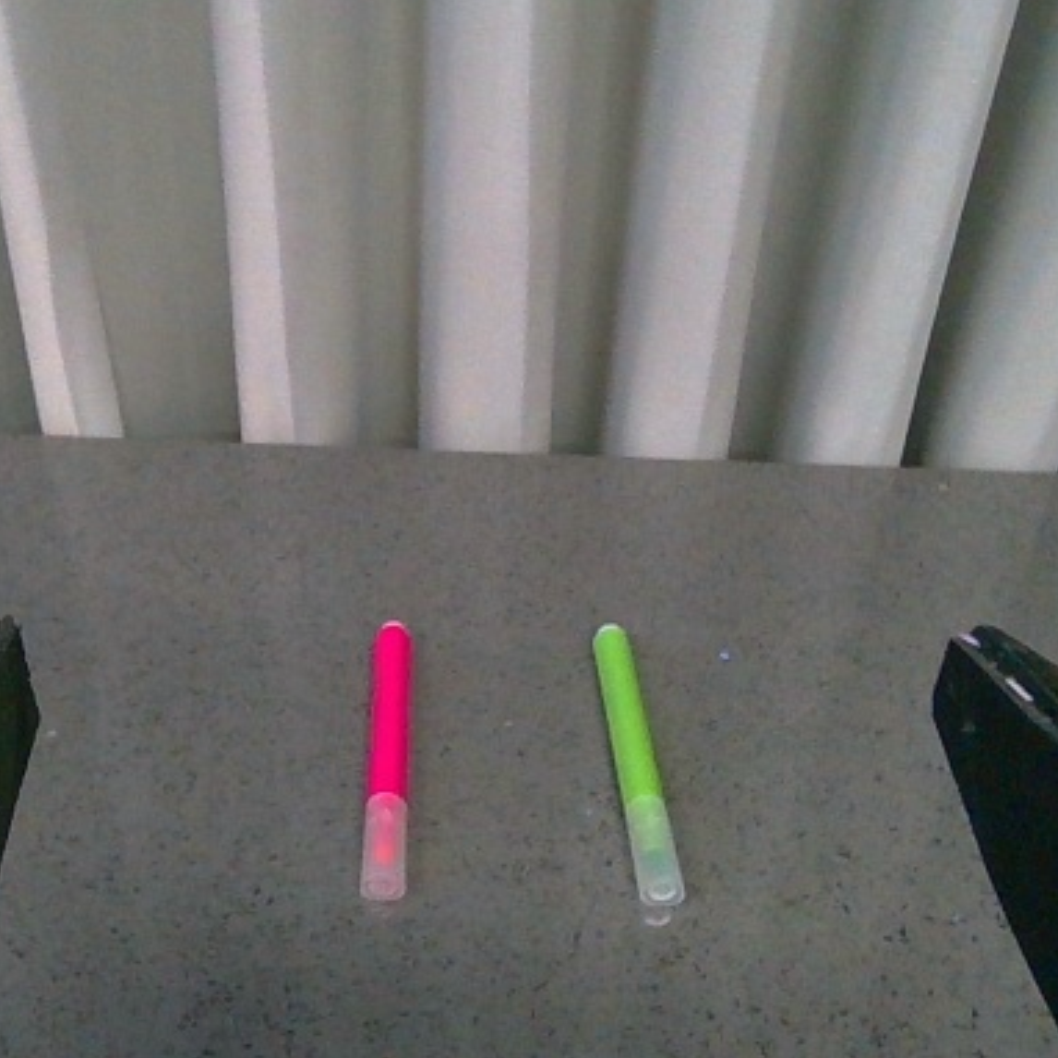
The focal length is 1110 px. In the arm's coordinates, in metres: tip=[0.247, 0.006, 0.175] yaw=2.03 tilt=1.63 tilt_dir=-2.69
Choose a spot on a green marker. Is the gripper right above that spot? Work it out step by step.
Green marker: at (635, 763)
Spot straight below the gripper: below the image
Gap right in the image ≈ 0.085 m
Gap up in the image ≈ 0.236 m
Image right, in the arm's axes = (cos(yaw), sin(yaw)) = (cos(2.03), sin(2.03)) = (-0.443, 0.896)
Image up, in the arm's axes = (-sin(yaw), cos(yaw)) = (-0.896, -0.443)
Move = gap right × image right + gap up × image up = 0.085 × (-0.443, 0.896) + 0.236 × (-0.896, -0.443) = (-0.249, -0.028) m
New position = tip + move = (0.247, 0.006) + (-0.249, -0.028) = (-0.002, -0.022) m
Length of the move = √((-0.249)² + (-0.028)²) = 0.251 m
Lined up (within 0.02 m)? 0.251 ≥ 0.02, so no
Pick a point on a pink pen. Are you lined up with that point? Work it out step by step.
Pink pen: at (389, 702)
Spot straight below the gripper: below the image
Gap right in the image ≈ -0.009 m
Gap up in the image ≈ 0.268 m
Image right, in the arm's axes = (cos(yaw), sin(yaw)) = (cos(2.03), sin(2.03)) = (-0.443, 0.896)
Image up, in the arm's axes = (-sin(yaw), cos(yaw)) = (-0.896, -0.443)
Move = gap right × image right + gap up × image up = -0.009 × (-0.443, 0.896) + 0.268 × (-0.896, -0.443) = (-0.236, -0.127) m
New position = tip + move = (0.247, 0.006) + (-0.236, -0.127) = (0.011, -0.121) m
Length of the move = √((-0.236)² + (-0.127)²) = 0.268 m
Lined up (within 0.02 m)? 0.268 ≥ 0.02, so no
